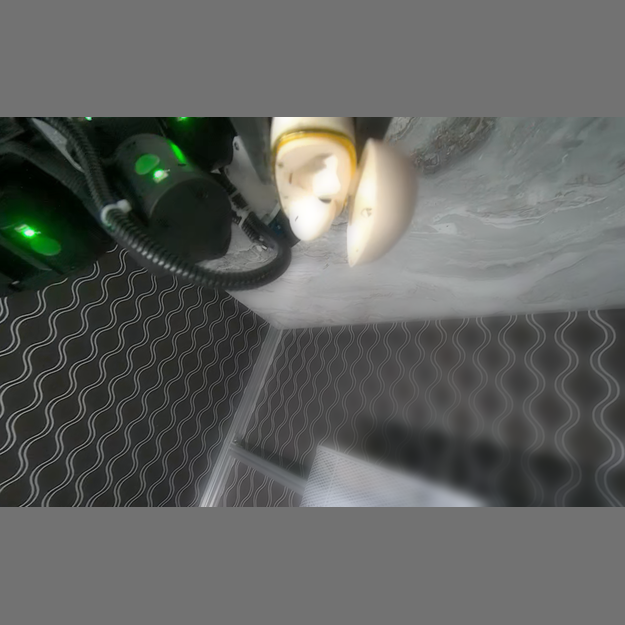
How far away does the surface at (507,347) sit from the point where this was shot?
522 millimeters

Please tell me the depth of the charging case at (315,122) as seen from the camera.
65 millimeters

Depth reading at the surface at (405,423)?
581 millimeters

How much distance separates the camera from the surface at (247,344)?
966 millimeters

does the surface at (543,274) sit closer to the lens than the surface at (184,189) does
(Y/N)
N

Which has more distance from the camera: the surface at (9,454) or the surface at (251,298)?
the surface at (251,298)

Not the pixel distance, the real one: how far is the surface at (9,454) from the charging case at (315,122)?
821 millimeters

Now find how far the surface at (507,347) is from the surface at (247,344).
736 millimeters

